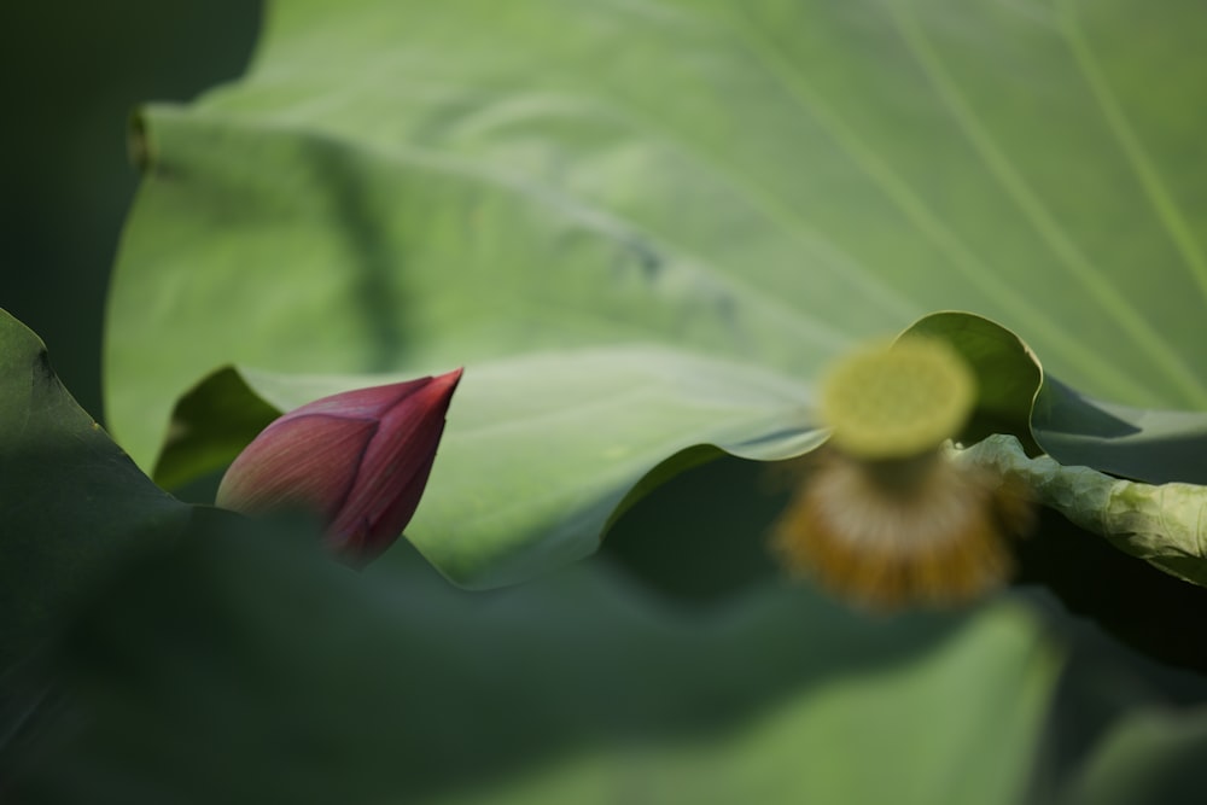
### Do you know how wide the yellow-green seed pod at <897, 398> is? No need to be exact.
5 cm

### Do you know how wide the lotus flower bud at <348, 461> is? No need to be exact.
5 cm

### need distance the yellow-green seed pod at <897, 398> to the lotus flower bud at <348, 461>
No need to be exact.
16 cm

